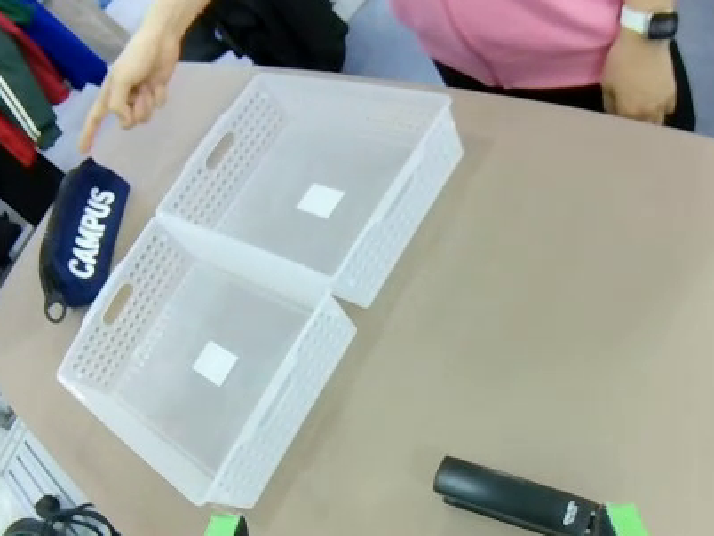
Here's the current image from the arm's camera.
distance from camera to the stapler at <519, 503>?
402 millimeters

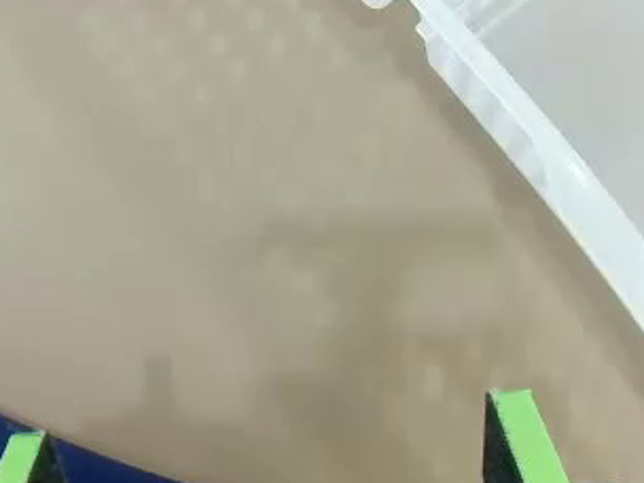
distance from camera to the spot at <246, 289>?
249 millimeters

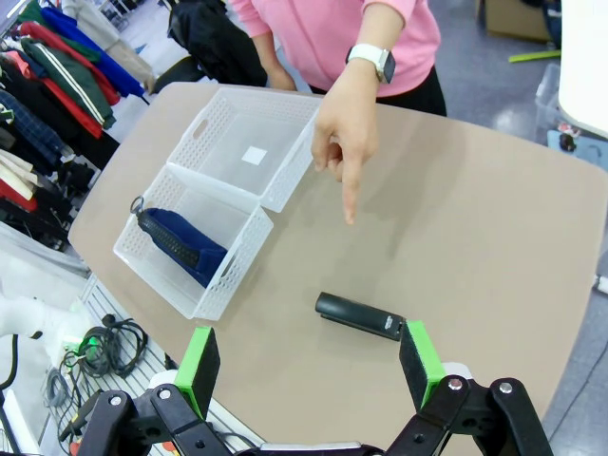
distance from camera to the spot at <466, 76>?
1655 millimeters

